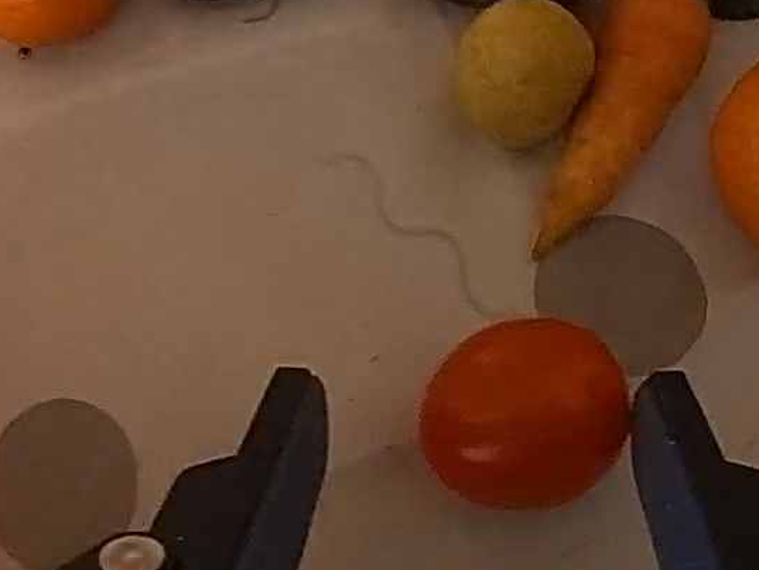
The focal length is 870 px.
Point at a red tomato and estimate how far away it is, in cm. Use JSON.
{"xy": [525, 417], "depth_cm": 11.5}
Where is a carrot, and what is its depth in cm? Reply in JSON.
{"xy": [659, 23], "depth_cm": 16.0}
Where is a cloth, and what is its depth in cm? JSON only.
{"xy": [54, 265], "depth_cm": 15.0}
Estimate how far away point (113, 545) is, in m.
0.074
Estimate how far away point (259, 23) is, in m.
0.179
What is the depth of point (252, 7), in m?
0.182
